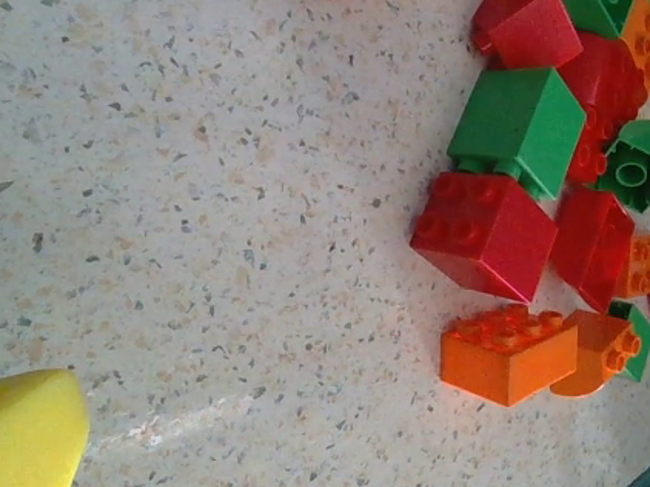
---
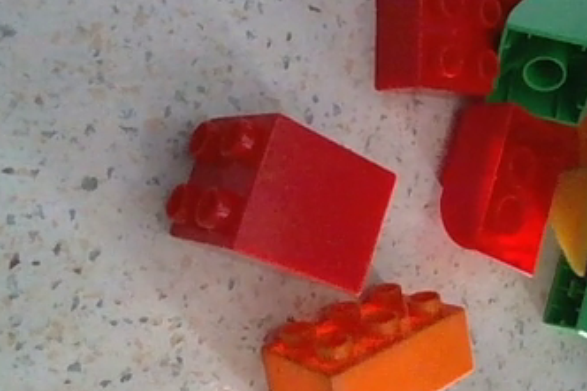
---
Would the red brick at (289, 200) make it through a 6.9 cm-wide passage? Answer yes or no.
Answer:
Yes.
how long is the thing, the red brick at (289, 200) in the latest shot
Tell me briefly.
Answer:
around 4.9 cm
